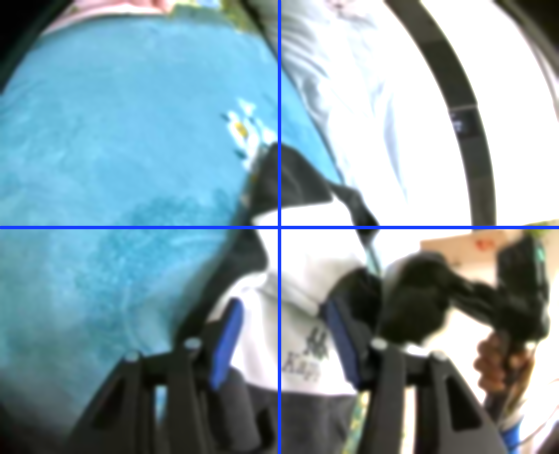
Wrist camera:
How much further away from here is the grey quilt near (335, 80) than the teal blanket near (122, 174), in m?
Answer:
0.243 m
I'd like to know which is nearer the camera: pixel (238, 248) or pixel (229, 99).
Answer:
Pixel (238, 248)
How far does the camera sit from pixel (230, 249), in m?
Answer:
0.226 m
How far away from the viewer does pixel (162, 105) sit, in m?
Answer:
0.173 m
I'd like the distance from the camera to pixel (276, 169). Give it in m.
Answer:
0.248 m
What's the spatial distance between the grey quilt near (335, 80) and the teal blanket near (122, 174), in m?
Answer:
0.484 m
